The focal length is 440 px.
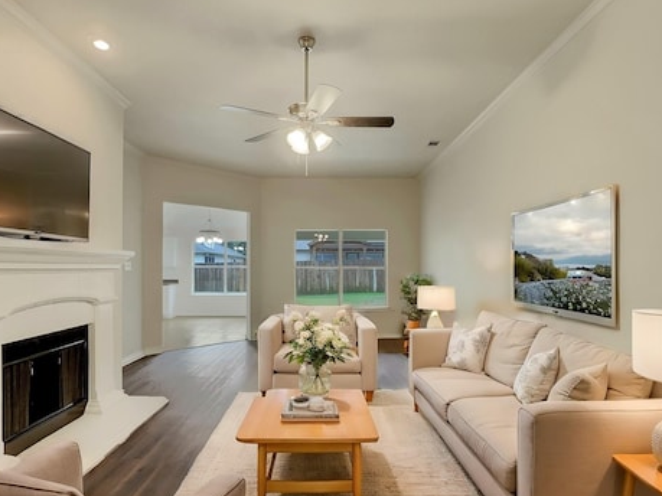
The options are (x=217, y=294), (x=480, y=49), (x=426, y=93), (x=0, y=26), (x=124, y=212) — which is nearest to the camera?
(x=0, y=26)

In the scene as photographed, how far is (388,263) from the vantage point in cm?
793

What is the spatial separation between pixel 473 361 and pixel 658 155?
6.55 feet

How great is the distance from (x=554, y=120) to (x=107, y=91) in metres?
3.82

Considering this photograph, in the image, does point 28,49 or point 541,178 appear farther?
point 541,178

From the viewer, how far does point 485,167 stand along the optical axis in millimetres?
4734

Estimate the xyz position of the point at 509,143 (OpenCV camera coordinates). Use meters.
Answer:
(1.68, -0.98, 4.11)

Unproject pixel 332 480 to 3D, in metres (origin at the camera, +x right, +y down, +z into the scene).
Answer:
(0.01, 1.34, 2.50)

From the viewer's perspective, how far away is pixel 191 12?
2757mm

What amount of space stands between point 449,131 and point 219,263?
792cm

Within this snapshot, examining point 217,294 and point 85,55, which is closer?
point 85,55

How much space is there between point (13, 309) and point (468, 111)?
4.34m

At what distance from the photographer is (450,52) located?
10.9ft

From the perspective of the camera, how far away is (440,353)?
13.2 ft

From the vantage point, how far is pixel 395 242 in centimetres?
796

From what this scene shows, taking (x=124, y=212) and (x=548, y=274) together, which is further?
(x=124, y=212)

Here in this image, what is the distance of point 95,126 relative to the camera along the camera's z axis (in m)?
3.83

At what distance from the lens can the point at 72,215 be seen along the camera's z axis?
3376 millimetres

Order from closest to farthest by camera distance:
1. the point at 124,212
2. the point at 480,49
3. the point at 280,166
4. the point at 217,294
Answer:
the point at 480,49
the point at 124,212
the point at 280,166
the point at 217,294

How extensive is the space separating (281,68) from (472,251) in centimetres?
302

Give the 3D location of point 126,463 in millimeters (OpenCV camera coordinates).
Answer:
(-1391, 1464, 2934)

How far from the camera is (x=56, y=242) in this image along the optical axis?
10.7 ft

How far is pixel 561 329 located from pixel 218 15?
324cm
